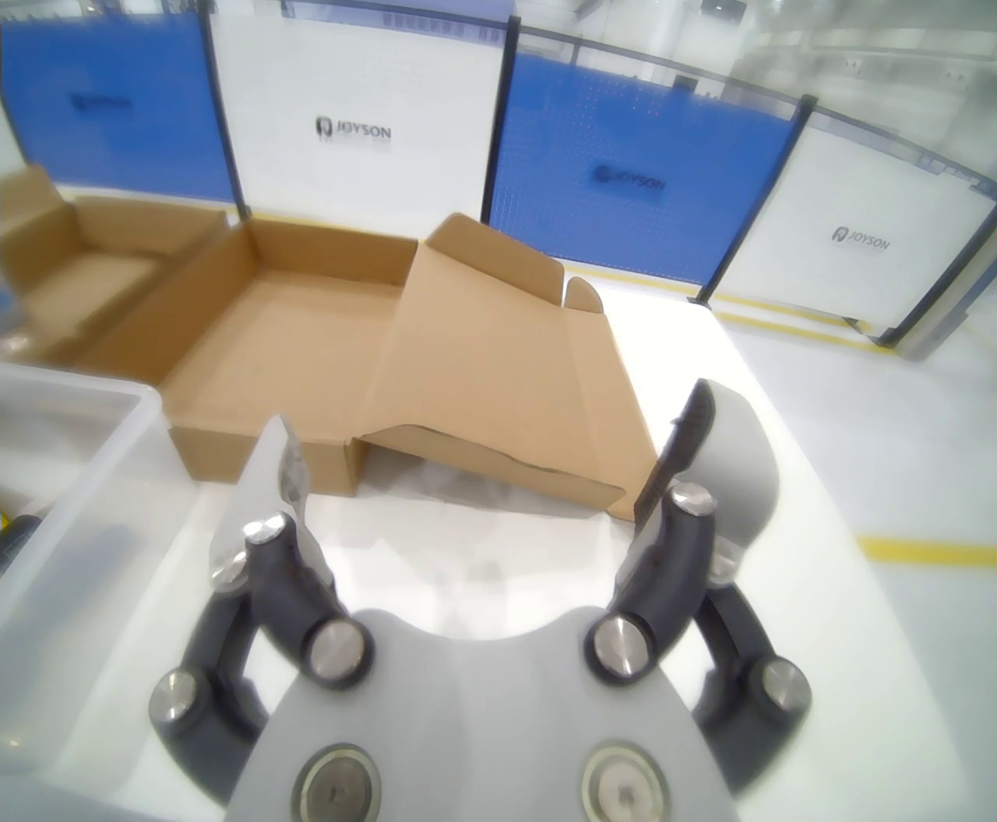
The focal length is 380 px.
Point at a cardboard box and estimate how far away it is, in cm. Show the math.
Position in the image: (448, 349)
Endpoints: (110, 330), (626, 373)
Size in the image = sqrt((626 - 110)^2 + (373 - 330)^2) = 518 px
Actual size: about 49.3 cm
Depth = focal length * actual size / size in the image = 380 * 49.3 / 518 = 36.2 cm
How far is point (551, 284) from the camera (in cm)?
50.2
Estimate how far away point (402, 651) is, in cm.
6.0
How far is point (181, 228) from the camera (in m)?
0.446
